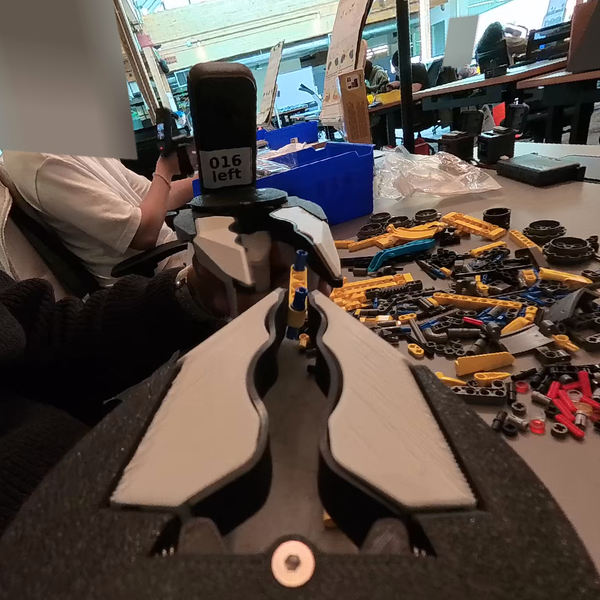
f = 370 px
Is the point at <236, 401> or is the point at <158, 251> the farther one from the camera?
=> The point at <158, 251>
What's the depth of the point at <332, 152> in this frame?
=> 74.0 centimetres
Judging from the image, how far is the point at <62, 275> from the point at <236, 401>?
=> 120.2 centimetres
